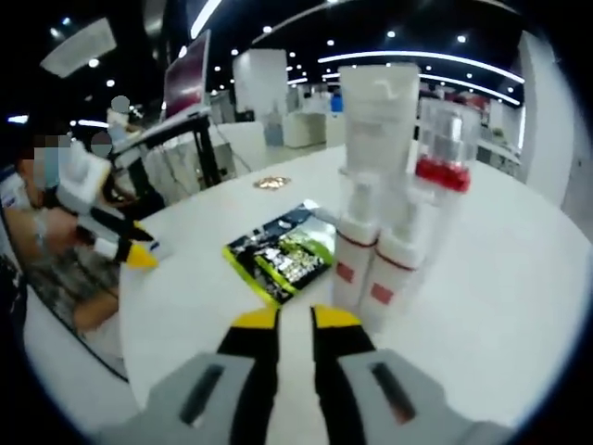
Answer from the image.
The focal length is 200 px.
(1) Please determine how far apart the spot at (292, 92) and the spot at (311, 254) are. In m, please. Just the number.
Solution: 4.171
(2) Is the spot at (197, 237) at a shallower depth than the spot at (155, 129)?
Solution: yes
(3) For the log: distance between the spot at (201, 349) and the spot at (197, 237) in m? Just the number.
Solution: 0.176
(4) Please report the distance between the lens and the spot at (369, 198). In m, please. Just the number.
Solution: 0.097
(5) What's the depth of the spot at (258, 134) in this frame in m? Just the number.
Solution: 1.923
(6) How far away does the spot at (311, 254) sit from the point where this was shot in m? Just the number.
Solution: 0.216
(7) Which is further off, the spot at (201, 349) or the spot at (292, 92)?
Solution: spot at (292, 92)
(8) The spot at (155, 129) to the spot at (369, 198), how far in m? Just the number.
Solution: 0.451
